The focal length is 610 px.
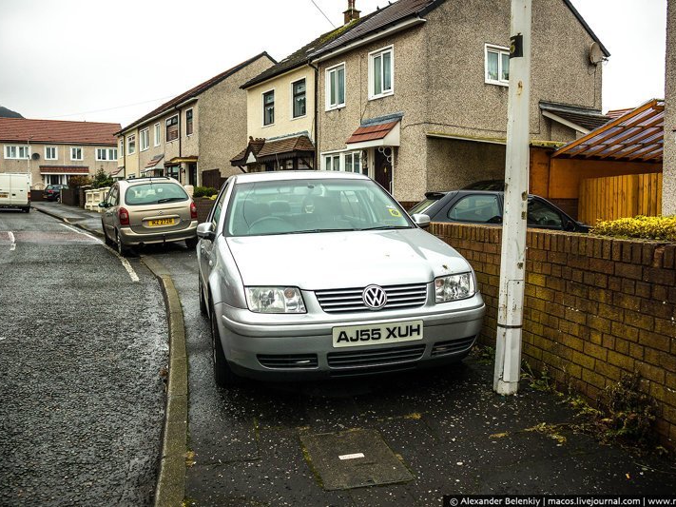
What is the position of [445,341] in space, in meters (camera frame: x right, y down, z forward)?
(0.72, 0.59, 4.10)

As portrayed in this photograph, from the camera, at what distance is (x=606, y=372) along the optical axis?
3812 mm

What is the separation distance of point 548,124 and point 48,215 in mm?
26332

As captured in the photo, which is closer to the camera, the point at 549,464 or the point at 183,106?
the point at 549,464

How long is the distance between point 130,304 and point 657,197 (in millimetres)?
10973

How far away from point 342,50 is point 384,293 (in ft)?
58.7

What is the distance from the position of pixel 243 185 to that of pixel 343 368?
257cm

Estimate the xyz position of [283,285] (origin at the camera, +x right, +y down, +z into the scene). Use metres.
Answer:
(-0.35, 0.21, 3.91)

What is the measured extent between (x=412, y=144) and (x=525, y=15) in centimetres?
1357

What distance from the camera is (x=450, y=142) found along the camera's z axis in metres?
17.6

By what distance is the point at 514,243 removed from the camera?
4200 mm

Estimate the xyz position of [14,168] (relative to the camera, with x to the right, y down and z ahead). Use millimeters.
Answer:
(-35691, -9345, 67349)

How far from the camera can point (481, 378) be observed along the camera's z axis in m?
4.67

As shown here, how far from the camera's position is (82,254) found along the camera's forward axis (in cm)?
1365

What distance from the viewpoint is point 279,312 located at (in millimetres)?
3883

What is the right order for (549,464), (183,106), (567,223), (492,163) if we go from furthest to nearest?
(183,106) > (492,163) > (567,223) > (549,464)

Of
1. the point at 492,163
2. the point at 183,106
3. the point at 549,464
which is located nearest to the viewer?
the point at 549,464

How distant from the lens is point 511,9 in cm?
432

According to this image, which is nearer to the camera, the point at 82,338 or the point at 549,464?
the point at 549,464

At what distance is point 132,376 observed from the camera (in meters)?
5.00

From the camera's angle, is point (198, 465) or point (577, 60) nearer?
point (198, 465)

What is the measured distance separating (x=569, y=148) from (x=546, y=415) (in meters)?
12.2

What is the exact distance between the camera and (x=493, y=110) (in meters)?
18.6
